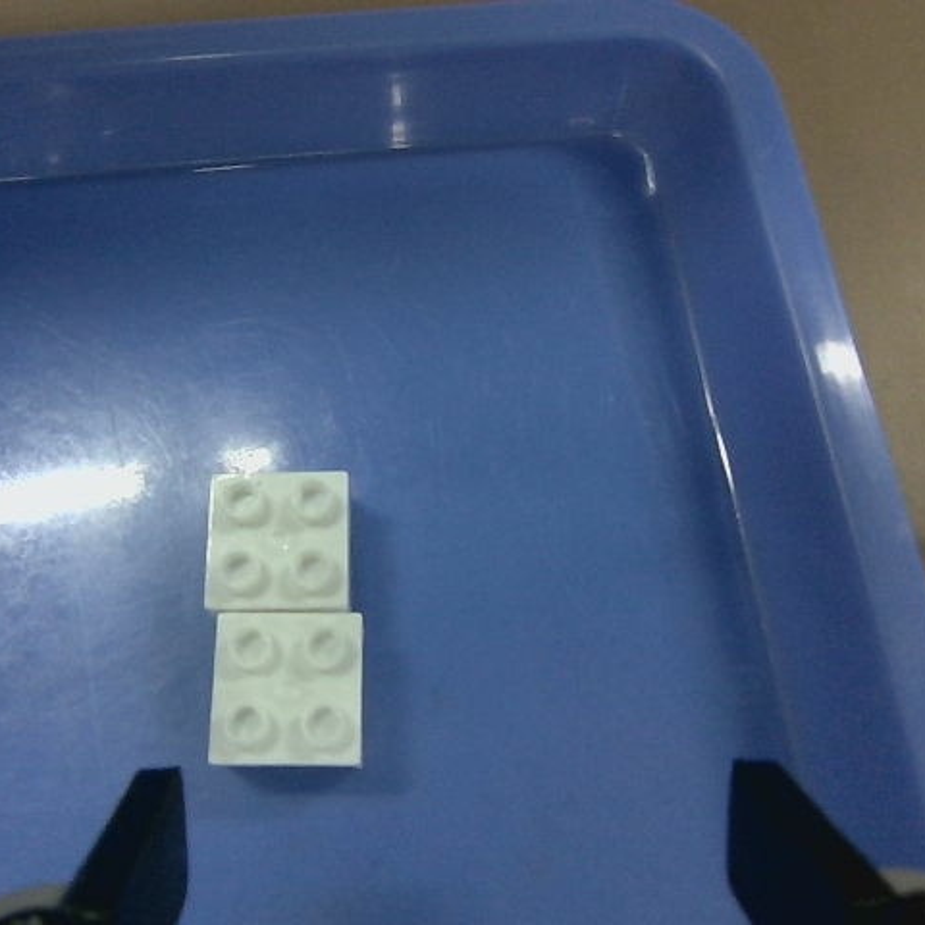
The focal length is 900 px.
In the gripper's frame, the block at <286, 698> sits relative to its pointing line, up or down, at 0.2 in up.
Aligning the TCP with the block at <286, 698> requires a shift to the left.
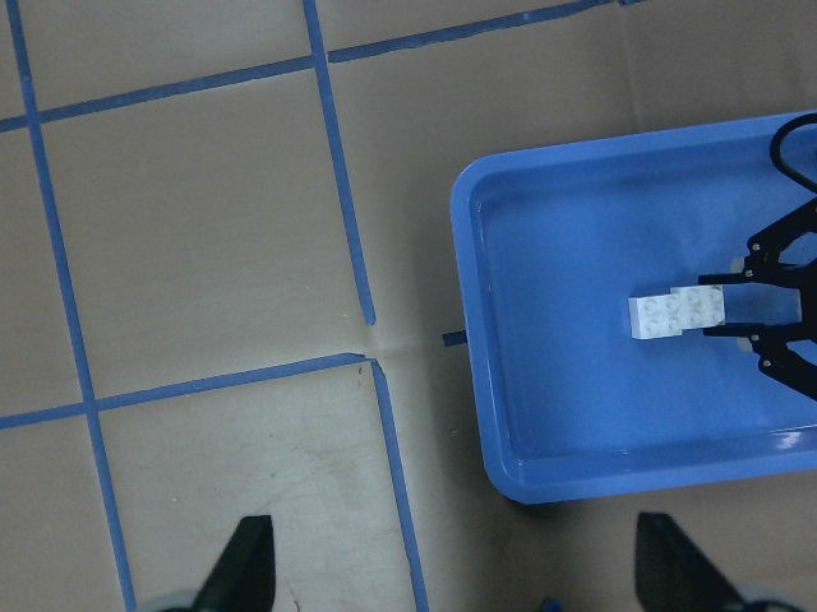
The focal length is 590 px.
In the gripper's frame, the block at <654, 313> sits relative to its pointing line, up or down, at 0.8 in up.
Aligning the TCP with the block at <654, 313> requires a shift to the right.
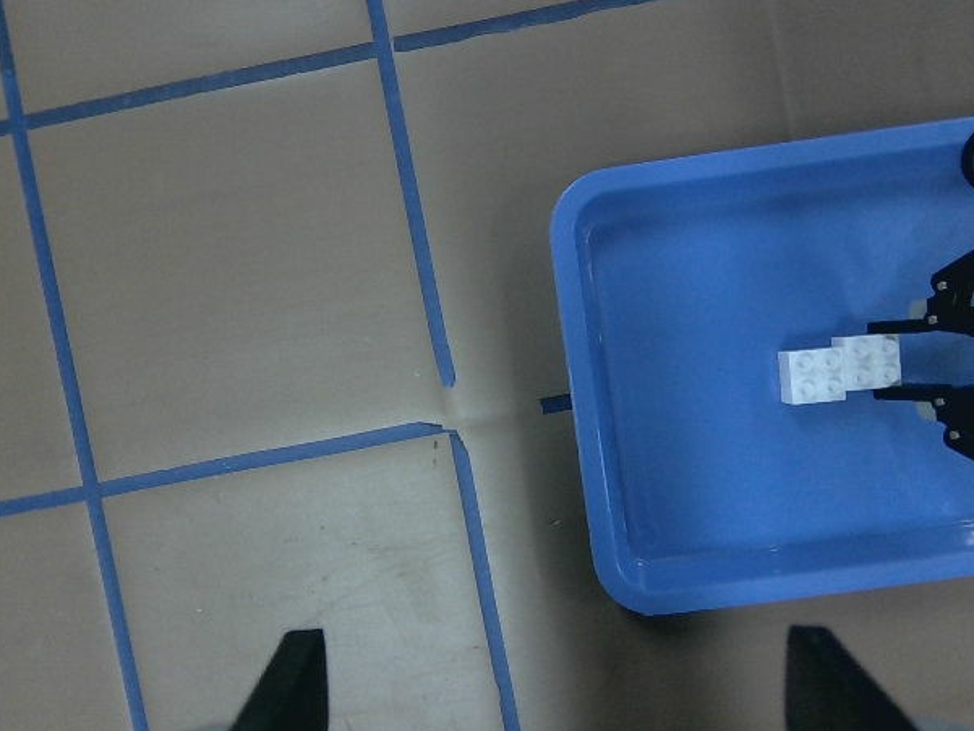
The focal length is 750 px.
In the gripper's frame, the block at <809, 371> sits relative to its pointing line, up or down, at 0.8 in up.
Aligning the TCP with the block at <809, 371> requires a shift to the right.
